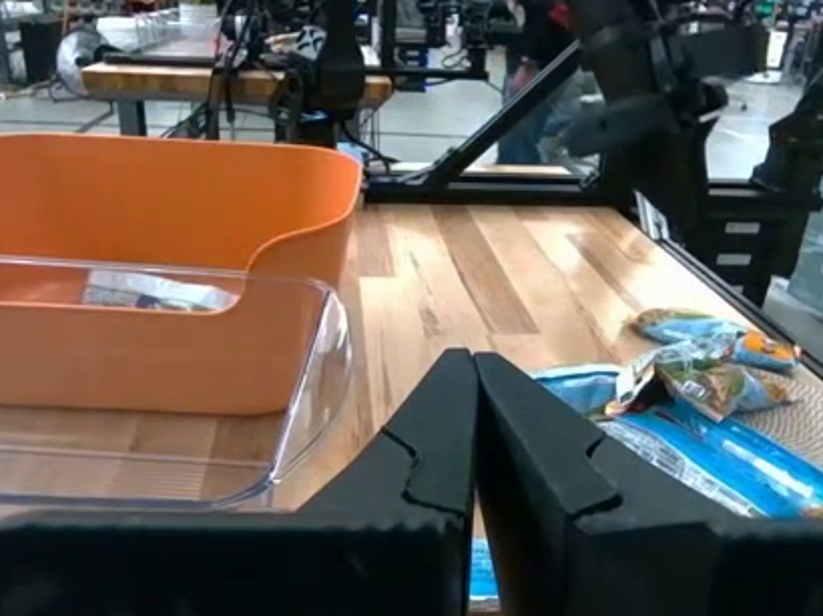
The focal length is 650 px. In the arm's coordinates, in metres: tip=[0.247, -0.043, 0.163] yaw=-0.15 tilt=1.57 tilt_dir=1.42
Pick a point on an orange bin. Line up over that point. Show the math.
Orange bin: at (231, 207)
Going straight down, the gripper lands: below the image
Gap right in the image ~ -0.158 m
Gap up in the image ~ 0.399 m
Image right, in the arm's axes = (cos(yaw), sin(yaw)) = (cos(-0.15), sin(-0.15)) = (0.989, -0.149)
Image up, in the arm's axes = (-sin(yaw), cos(yaw)) = (0.149, 0.989)
Move = gap right * image right + gap up * image up = -0.158 * (0.989, -0.149) + 0.399 * (0.149, 0.989) = (-0.097, 0.418) m
Target = tip + move = (0.247, -0.043) + (-0.097, 0.418) = (0.150, 0.375) m
Length of the move = sqrt((-0.097)**2 + 0.418**2) = 0.429 m
Lined up already (within 0.02 m)? 0.429 >= 0.02, so no
